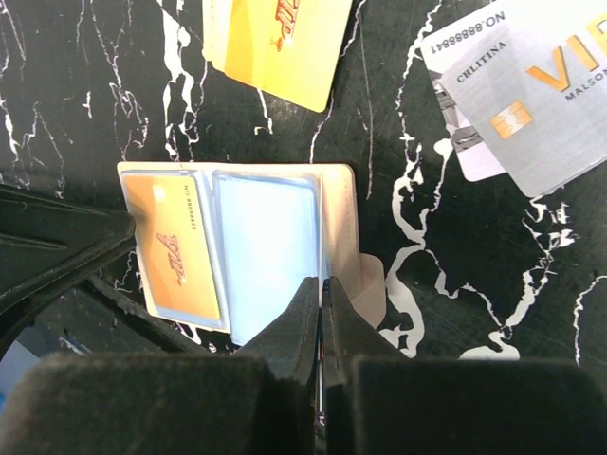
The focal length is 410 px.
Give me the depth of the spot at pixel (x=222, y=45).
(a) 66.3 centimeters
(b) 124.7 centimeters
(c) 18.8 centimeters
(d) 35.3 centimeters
c
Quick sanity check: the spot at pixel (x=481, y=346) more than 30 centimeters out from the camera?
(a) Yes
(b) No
b
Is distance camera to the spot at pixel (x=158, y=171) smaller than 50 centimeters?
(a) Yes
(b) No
a
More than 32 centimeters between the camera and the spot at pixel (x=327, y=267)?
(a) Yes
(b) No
b
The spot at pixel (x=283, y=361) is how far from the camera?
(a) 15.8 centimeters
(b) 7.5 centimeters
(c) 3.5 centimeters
b
